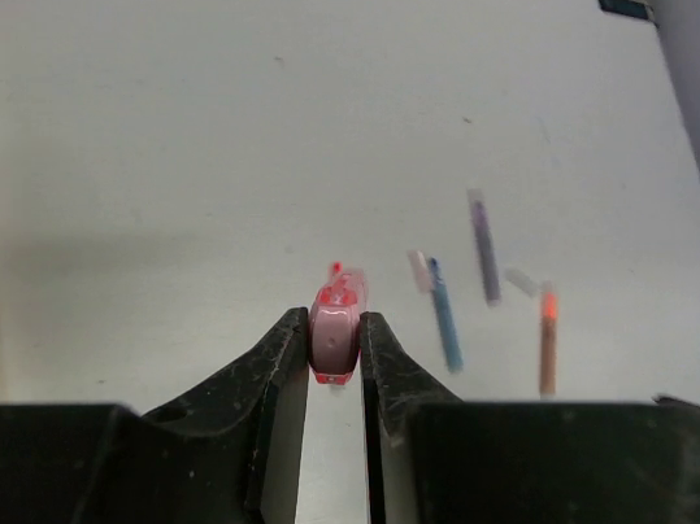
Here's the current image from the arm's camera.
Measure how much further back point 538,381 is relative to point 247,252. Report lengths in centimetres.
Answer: Around 8.7 cm
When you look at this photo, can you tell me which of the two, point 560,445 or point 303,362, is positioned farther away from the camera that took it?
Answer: Point 303,362
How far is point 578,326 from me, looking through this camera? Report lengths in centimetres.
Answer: Around 53.9 cm
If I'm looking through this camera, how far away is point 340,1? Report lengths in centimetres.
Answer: Around 51.2 cm
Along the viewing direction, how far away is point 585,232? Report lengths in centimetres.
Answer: Around 57.6 cm
